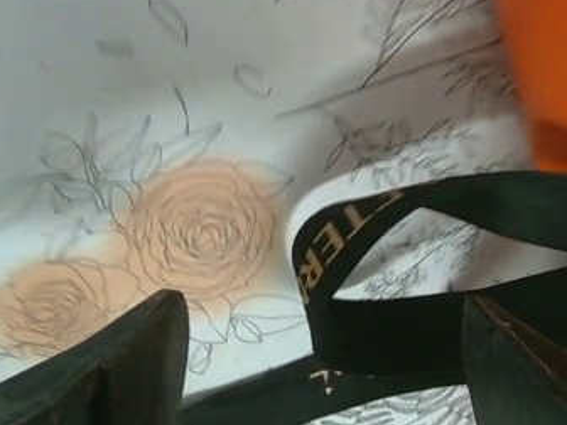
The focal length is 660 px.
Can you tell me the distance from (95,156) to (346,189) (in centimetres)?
6.7

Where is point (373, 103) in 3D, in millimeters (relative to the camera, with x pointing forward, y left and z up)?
(175, -24, 29)

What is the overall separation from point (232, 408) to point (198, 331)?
0.031m

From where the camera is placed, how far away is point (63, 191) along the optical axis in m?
0.161

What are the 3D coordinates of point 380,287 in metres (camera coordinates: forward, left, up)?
(0.203, -0.030, -0.023)

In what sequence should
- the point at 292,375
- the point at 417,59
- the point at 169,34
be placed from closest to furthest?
the point at 169,34 → the point at 417,59 → the point at 292,375

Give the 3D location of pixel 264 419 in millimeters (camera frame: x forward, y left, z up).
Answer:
(209, 6, -66)

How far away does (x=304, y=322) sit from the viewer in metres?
0.200

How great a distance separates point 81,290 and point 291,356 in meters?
0.067

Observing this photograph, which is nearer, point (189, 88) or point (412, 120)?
point (189, 88)

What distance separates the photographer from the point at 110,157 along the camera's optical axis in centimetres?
16.1

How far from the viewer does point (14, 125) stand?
0.152 m

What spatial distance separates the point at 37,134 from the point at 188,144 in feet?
0.113

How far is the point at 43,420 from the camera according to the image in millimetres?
79

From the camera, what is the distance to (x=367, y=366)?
6.86 inches

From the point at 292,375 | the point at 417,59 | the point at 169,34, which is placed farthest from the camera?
the point at 292,375

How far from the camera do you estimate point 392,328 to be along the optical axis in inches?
6.95

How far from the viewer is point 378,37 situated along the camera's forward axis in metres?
0.167

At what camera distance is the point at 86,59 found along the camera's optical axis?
0.150 metres

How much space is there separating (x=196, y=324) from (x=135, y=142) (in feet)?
0.188

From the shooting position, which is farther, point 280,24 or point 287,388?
point 287,388

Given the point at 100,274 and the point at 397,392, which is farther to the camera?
the point at 397,392
